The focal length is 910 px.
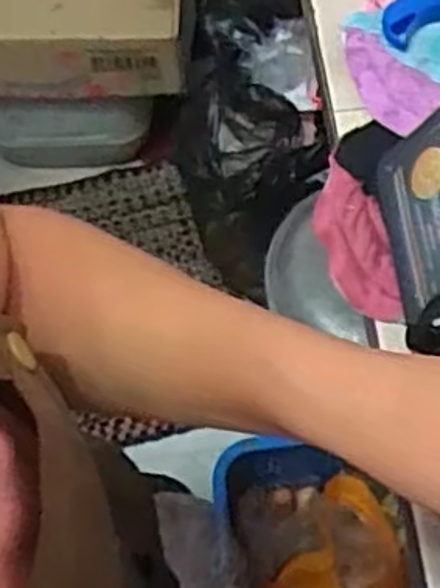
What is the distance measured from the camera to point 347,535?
113.1 centimetres

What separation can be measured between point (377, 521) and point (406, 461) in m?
0.867

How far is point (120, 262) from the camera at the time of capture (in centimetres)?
40.2

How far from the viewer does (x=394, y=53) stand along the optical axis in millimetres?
628

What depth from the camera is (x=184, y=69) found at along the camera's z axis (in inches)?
54.79

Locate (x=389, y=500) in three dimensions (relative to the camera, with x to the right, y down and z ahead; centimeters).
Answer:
(20.9, 25.2, 114.0)

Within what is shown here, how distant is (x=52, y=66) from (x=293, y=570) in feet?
2.504

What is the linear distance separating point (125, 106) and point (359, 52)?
0.834 metres

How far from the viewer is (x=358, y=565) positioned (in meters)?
1.105

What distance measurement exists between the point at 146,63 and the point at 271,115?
0.826 feet

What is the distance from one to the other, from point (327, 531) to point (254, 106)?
1.805 ft

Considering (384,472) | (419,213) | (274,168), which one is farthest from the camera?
(274,168)

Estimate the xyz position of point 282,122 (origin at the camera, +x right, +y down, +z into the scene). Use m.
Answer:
(0.082, -0.226, 1.183)

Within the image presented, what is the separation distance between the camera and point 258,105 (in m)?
1.197

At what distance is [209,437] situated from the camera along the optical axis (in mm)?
1412

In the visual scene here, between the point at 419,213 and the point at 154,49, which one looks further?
the point at 154,49

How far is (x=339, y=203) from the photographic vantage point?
2.002ft

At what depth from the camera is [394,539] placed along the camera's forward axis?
3.637 feet

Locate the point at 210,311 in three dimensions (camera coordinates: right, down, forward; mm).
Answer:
(-3, 7, 366)

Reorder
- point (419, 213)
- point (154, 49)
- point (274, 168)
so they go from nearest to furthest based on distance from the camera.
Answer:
1. point (419, 213)
2. point (274, 168)
3. point (154, 49)

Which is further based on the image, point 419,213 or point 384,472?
point 419,213

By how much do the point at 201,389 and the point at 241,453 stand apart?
2.559 feet
